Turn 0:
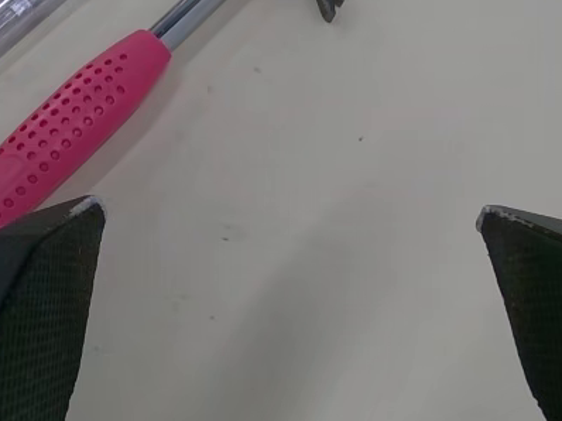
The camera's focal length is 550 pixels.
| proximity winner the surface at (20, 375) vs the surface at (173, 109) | surface at (20, 375) |
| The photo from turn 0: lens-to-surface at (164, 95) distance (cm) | 18.9 |
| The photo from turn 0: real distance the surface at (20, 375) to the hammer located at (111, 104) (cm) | 11.9 |
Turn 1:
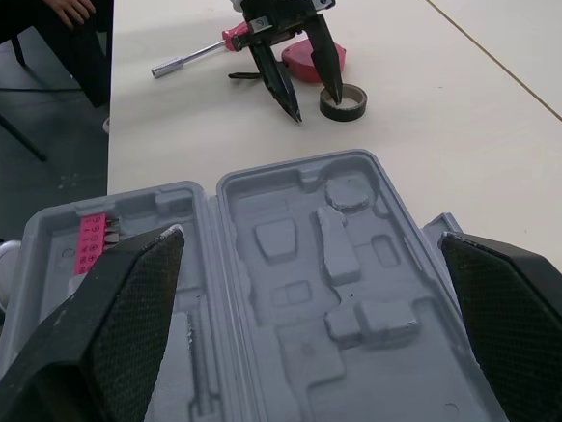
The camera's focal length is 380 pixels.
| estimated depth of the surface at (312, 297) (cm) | 22.9 |
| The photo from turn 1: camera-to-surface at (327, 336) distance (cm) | 21.4 |
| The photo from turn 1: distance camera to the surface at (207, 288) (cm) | 22.0 |
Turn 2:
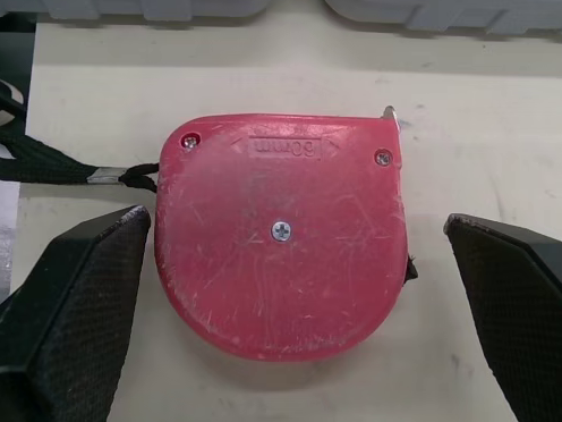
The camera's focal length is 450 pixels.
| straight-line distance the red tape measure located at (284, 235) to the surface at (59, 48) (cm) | 8.8 |
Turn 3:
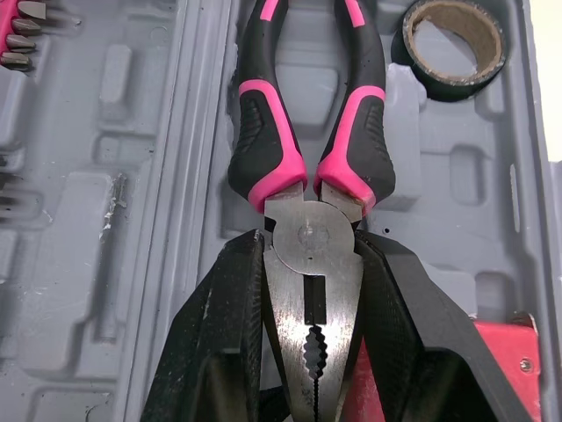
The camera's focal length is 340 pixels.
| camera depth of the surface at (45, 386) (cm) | 11.5 |
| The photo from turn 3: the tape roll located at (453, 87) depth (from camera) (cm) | 13.1 |
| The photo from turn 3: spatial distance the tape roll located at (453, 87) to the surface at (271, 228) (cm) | 9.4 |
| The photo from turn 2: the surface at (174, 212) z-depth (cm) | 9.1 |
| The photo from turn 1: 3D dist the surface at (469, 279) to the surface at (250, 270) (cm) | 16.7 |
